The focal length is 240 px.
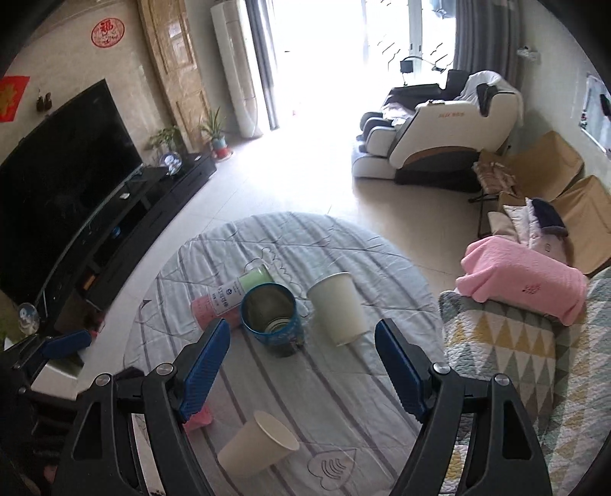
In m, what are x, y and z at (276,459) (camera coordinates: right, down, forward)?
(-0.029, 0.229, 0.201)

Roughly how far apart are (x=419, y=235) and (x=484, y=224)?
1.821ft

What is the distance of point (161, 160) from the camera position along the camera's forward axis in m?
1.508

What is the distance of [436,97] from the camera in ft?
4.367

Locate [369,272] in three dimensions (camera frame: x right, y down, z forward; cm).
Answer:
(11.6, 1.9, 38.4)

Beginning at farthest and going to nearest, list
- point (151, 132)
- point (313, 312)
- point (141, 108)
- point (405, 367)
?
point (151, 132)
point (141, 108)
point (313, 312)
point (405, 367)

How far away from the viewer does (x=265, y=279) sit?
331 millimetres

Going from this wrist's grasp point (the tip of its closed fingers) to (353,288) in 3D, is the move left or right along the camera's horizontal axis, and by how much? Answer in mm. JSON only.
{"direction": "right", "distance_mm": 71}

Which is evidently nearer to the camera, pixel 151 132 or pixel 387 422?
pixel 387 422

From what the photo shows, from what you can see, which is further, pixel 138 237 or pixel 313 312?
pixel 138 237

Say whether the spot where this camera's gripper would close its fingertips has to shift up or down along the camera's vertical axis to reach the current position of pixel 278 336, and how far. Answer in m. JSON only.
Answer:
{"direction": "down", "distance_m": 0.046}

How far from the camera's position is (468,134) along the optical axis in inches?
43.44

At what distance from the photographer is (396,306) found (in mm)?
344

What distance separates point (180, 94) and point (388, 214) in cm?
201.9

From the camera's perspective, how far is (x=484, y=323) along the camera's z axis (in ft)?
1.931

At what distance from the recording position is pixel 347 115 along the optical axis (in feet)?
8.369

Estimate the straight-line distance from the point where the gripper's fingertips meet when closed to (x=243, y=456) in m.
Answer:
0.210

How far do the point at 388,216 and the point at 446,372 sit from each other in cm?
148.8

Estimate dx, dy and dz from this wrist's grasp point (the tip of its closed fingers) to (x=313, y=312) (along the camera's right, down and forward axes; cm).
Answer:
(1.9, 4.2, 22.8)

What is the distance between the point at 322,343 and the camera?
0.327 meters

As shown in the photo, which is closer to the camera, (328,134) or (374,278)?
(374,278)

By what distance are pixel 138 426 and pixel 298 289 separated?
1.250 ft

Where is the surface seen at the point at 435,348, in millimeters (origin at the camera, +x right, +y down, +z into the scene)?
(203, 132, 297)

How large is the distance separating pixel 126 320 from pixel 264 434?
143.0cm

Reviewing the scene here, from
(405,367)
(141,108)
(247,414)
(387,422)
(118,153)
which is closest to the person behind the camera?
(405,367)

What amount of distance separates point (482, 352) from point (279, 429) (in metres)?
0.675

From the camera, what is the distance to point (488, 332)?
56.9 centimetres
